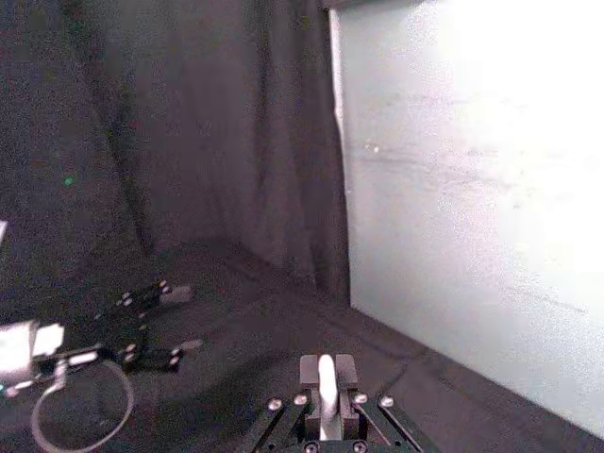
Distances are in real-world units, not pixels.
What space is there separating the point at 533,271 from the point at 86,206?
33.43 inches

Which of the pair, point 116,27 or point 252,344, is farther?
point 116,27

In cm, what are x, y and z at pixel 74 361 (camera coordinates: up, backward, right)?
(-13.2, -35.9, -22.2)

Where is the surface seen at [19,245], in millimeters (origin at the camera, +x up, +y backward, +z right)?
(-35, -692, -530)

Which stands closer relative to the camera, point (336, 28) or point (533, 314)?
point (533, 314)

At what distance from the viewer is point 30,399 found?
459 millimetres

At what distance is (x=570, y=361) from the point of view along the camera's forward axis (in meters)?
0.648

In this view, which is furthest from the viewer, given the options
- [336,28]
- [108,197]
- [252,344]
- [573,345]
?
[336,28]

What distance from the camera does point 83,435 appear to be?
39.9cm

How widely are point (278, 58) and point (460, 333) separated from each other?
2.353 feet

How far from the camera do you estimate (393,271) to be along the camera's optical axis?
89.8 centimetres

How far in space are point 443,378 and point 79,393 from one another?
0.444 metres

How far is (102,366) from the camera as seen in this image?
1.649ft

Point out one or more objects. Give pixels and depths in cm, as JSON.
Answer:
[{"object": "black curtain", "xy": [190, 142], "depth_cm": 80.5}]

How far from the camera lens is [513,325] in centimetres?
70.6

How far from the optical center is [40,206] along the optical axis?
2.265 feet

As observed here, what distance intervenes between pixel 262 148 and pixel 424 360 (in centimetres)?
58.6

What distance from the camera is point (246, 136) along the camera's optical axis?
843 millimetres
